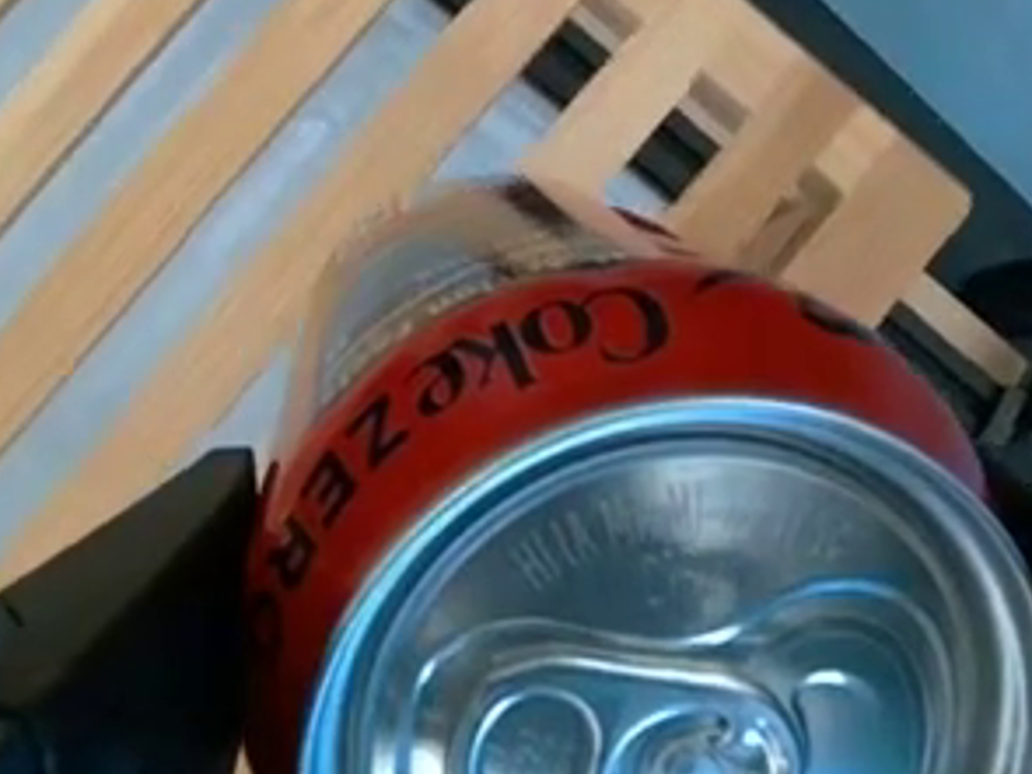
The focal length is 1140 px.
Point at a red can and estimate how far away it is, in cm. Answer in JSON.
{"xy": [631, 611], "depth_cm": 8.1}
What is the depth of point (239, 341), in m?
0.213
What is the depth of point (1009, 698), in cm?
8.4
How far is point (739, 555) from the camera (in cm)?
8.1
